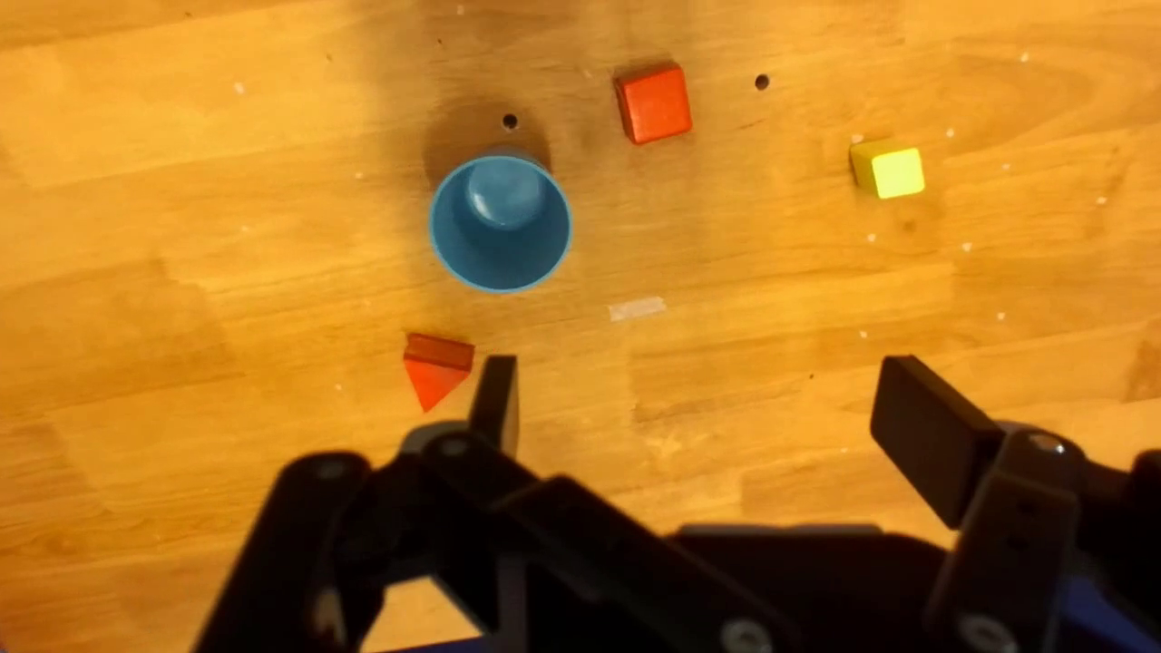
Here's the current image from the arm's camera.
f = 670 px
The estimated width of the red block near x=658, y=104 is 0.043 m.
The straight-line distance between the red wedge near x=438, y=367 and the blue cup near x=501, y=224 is 0.113 m.
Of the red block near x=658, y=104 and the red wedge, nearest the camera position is the red block.
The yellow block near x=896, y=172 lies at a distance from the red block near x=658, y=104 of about 0.169 m.
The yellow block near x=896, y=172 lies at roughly 0.444 m from the camera.
